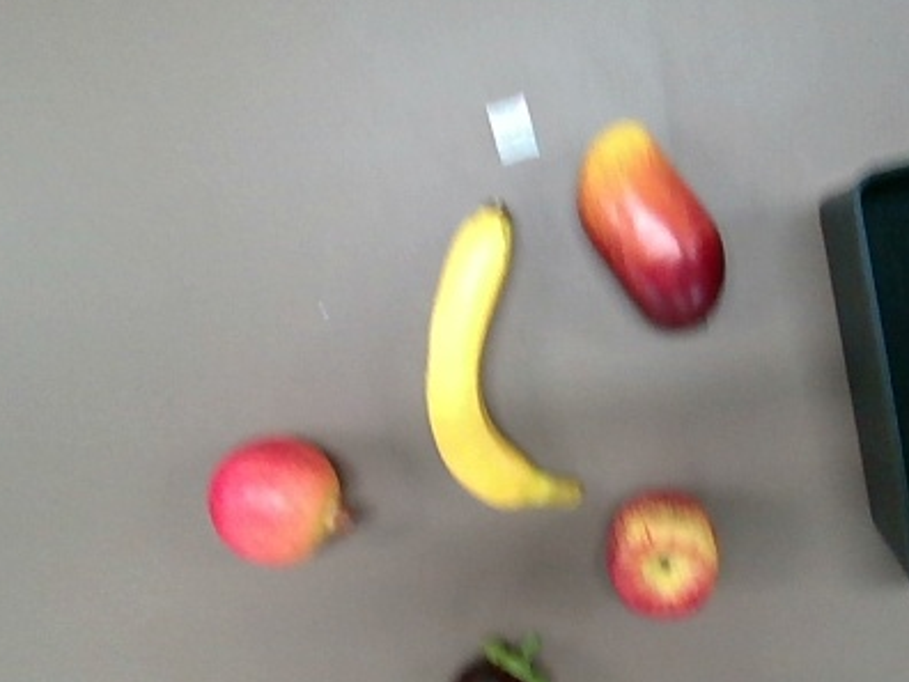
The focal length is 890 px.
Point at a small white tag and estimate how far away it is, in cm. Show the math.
Pixel: (515, 132)
Opposite edges: (503, 99), (522, 161)
Size in pixels = sqrt((522 - 503)^2 + (161 - 99)^2) = 65 px
Physical size ≈ 3.8 cm
Distance = focal length * physical size / size in pixels = 890 * 3.8 / 65 = 52.0 cm
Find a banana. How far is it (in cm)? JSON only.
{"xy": [469, 375], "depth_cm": 53.1}
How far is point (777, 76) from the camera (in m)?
0.52
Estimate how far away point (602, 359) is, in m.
0.56
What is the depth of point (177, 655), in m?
0.61
